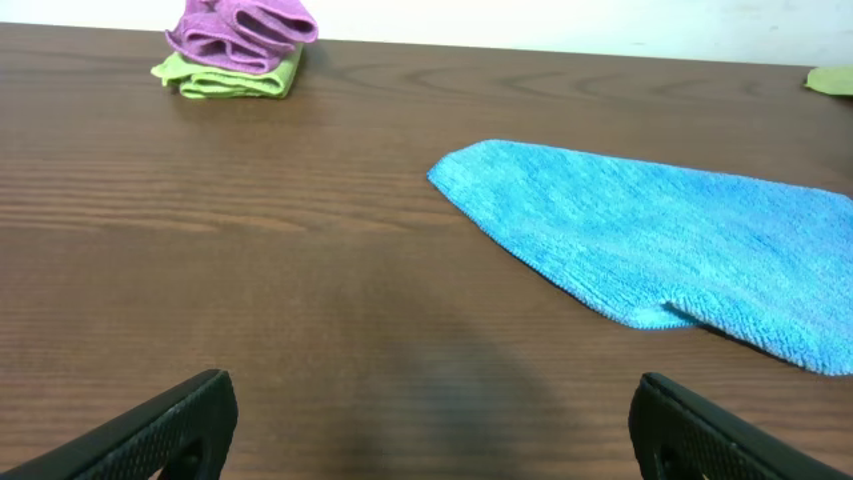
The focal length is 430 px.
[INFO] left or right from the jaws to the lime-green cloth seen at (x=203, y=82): left
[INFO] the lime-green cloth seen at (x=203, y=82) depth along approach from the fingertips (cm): 37
